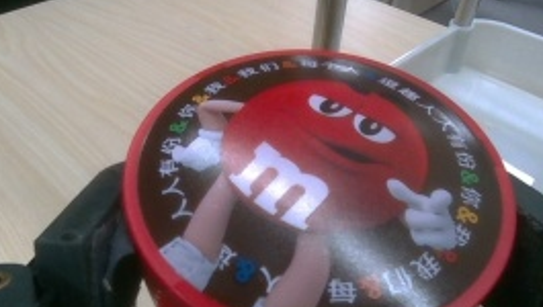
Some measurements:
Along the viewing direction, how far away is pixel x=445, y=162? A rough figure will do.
Approximately 81mm.
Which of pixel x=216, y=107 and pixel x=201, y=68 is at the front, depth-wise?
Pixel x=216, y=107.
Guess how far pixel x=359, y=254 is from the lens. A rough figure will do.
Approximately 67mm.
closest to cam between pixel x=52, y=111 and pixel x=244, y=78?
Pixel x=244, y=78.
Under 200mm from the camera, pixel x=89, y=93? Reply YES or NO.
NO.
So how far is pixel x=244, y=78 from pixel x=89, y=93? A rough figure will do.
Approximately 298mm.
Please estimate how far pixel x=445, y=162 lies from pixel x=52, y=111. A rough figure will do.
Approximately 323mm.
